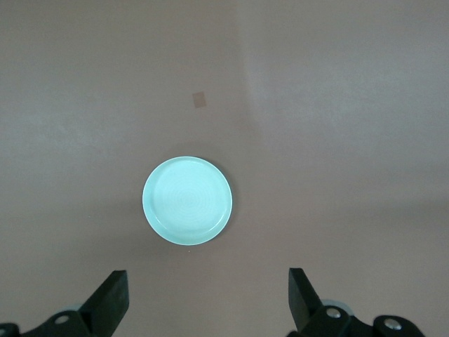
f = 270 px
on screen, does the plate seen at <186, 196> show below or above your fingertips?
Above

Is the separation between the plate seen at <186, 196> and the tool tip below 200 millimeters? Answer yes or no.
No

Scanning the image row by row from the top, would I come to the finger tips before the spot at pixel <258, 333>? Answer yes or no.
Yes

